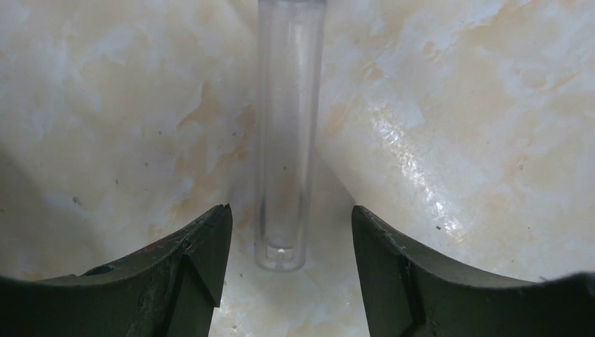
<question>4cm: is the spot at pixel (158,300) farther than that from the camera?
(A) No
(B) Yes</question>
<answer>(B)</answer>
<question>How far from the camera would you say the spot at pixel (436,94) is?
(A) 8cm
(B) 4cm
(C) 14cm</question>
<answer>(C)</answer>
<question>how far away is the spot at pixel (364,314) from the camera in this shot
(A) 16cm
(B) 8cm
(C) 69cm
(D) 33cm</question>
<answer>(A)</answer>
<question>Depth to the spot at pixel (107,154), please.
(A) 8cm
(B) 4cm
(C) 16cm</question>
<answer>(C)</answer>
